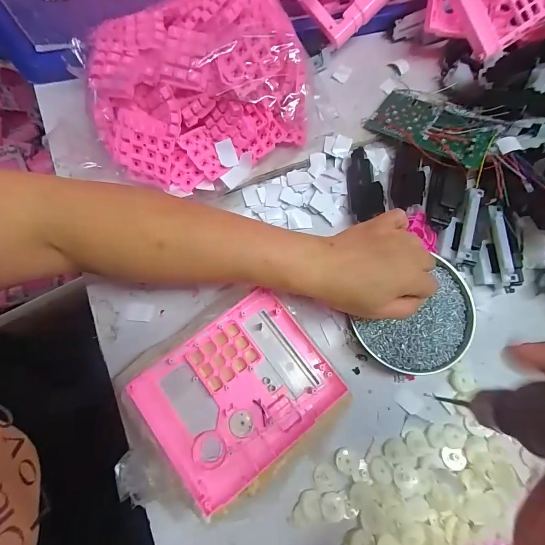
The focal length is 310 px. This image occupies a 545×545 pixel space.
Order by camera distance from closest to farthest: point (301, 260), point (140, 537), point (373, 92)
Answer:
1. point (301, 260)
2. point (373, 92)
3. point (140, 537)

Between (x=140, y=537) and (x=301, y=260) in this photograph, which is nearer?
(x=301, y=260)

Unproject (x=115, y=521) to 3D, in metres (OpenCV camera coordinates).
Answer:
(-0.270, 0.429, 0.530)

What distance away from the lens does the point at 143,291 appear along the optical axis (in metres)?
0.35

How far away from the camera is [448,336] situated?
0.33 meters

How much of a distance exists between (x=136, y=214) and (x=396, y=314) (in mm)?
241

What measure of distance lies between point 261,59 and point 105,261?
242 mm

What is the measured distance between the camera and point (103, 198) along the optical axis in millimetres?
240

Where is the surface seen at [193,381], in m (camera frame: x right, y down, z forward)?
(-0.076, 0.105, 0.297)

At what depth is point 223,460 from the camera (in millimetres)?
278

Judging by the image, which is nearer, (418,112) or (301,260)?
(301,260)

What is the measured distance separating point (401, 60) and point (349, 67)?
7.4 centimetres

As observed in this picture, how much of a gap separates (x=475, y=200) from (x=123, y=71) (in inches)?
16.18

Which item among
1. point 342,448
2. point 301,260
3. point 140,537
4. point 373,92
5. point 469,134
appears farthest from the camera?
point 140,537

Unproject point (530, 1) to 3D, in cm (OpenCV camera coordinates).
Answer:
(32.3, -33.9, 38.6)

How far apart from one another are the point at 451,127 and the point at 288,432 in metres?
0.39

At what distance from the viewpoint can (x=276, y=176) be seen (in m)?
0.39

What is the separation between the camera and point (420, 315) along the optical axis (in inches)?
12.99

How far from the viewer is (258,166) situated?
378mm

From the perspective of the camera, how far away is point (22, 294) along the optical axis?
2.306 feet

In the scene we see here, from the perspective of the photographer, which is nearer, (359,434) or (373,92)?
(359,434)

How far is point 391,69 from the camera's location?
0.44 meters

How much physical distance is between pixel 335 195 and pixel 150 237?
0.23 m
